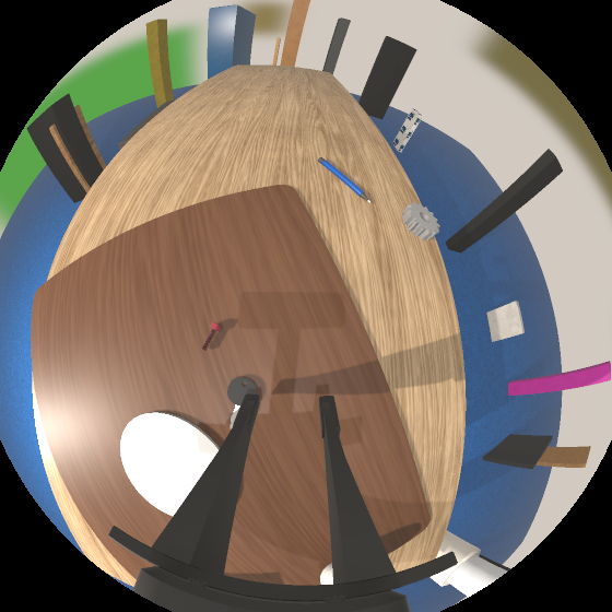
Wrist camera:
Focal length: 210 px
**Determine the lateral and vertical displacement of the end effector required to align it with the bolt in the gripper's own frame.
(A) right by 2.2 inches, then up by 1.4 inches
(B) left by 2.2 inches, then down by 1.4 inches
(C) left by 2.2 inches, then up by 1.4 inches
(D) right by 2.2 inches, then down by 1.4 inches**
C

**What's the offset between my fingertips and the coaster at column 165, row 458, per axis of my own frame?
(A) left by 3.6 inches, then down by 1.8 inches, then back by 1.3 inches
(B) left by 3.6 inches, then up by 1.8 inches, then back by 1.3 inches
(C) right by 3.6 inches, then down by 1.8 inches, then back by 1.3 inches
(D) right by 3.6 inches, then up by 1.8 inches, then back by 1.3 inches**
A

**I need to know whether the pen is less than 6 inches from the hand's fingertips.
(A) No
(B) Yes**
A

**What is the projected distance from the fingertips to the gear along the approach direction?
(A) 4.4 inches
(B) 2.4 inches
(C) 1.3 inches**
A

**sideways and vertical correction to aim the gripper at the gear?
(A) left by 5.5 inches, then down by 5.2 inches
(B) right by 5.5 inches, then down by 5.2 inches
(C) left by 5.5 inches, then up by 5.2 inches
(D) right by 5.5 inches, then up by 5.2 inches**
D

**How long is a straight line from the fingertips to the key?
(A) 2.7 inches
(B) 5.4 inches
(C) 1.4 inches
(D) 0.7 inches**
C

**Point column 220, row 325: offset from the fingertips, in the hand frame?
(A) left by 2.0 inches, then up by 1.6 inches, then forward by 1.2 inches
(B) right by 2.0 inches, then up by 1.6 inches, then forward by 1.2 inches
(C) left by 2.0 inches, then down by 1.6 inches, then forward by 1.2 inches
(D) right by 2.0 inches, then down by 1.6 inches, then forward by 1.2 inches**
A

